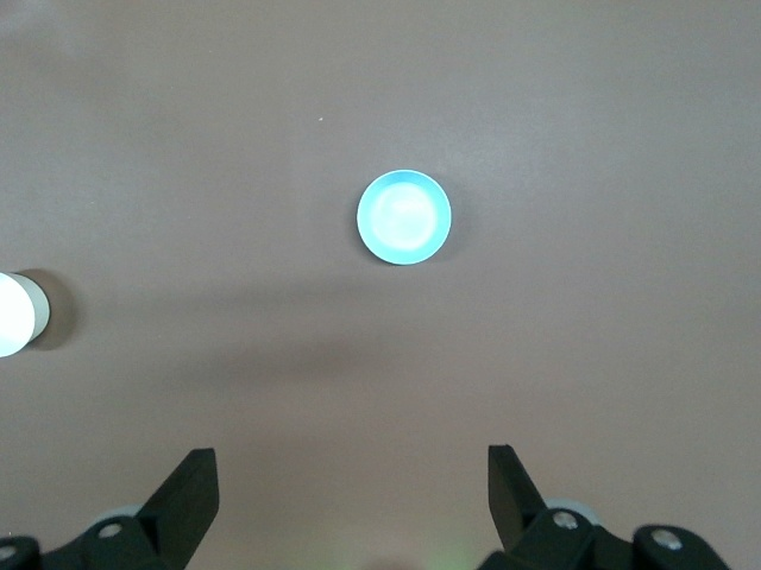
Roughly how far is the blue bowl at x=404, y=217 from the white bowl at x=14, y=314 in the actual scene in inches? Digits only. 21.1
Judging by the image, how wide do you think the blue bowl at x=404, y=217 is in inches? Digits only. 4.9
